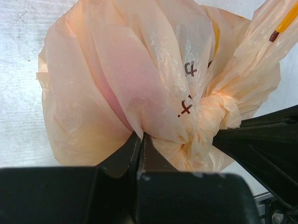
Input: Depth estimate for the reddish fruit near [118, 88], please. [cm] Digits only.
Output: 13.6
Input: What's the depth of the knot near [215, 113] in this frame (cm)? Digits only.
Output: 15.7
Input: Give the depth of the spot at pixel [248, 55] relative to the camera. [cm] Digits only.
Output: 15.3
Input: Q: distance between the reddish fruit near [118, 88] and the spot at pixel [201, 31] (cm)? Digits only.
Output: 8.0
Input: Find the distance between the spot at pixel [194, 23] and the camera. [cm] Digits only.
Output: 14.1
